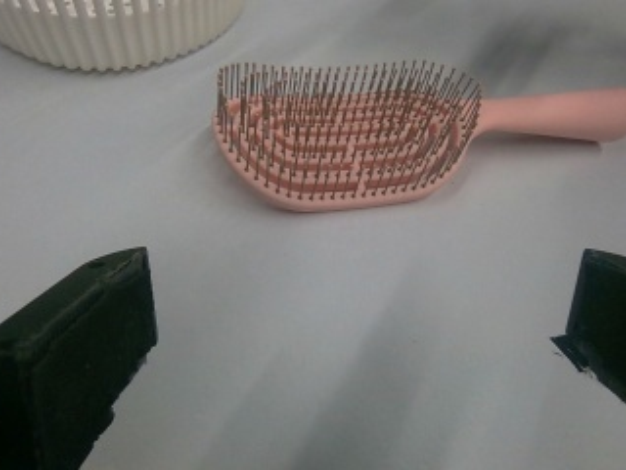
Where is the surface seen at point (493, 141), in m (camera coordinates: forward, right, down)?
(0.234, 0.101, -0.052)

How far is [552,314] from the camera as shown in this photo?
173 mm

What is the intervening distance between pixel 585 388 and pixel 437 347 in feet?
0.19

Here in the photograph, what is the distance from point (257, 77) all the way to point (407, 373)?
0.578ft

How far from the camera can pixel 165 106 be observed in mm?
216

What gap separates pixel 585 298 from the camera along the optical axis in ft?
0.24

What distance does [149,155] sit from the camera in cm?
19.5

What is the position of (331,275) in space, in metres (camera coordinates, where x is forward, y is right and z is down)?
(0.171, 0.008, 0.016)

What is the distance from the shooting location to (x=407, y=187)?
19.7cm

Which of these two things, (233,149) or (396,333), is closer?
(396,333)

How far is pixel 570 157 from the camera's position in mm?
235

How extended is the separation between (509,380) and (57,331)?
0.15 metres

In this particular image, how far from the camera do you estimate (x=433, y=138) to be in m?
0.21

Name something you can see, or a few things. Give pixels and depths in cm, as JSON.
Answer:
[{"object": "basket", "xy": [104, 30], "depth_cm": 19.9}, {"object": "hairbrush", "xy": [349, 138], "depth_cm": 20.2}]

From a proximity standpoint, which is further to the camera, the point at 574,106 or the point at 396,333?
the point at 574,106

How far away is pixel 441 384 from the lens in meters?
0.15

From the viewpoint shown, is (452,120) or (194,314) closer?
(194,314)

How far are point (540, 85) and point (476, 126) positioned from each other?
0.360 ft
